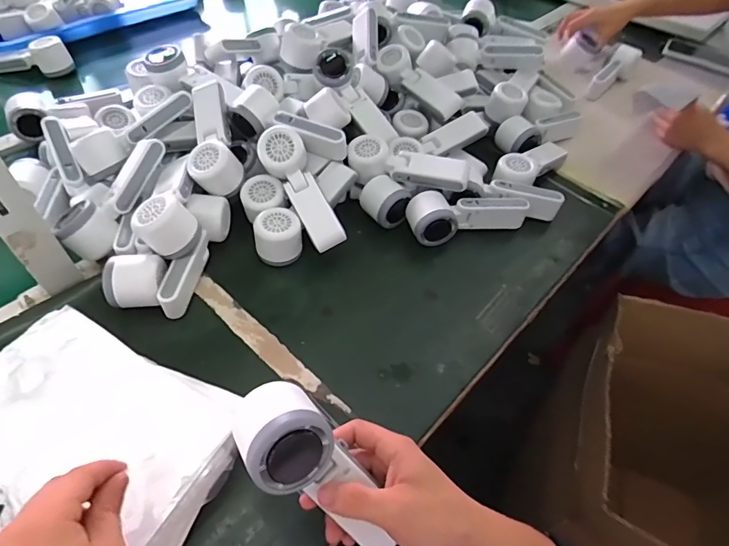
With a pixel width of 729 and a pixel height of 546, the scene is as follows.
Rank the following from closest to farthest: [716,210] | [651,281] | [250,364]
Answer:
[250,364], [716,210], [651,281]

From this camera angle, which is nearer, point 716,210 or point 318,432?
point 318,432

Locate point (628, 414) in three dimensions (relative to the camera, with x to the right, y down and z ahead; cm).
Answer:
(60.3, 32.4, 104.5)

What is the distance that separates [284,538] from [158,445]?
135 mm

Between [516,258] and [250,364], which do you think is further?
[516,258]

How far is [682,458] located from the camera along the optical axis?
1026 mm

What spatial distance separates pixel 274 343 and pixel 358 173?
26.2cm

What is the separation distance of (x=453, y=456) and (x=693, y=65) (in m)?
0.94

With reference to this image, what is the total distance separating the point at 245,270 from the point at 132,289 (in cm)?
13.5

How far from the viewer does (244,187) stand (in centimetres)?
59.0

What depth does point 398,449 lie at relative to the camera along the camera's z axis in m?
0.35

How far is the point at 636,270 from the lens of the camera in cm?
92.3

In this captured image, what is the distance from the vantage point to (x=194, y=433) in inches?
15.97

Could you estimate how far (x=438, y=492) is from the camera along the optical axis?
1.069 feet

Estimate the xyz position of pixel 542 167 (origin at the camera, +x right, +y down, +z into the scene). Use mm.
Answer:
(266, -158, 685)

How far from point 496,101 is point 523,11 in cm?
71.5

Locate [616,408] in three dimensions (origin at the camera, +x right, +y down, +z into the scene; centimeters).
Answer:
(58.2, 31.2, 105.5)

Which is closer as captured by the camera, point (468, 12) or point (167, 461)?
point (167, 461)

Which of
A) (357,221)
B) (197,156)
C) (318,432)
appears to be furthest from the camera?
(357,221)

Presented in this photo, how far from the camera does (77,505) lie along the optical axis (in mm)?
276

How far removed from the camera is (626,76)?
918mm

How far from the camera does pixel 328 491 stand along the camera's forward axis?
32.5 cm

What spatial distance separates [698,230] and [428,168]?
0.54m
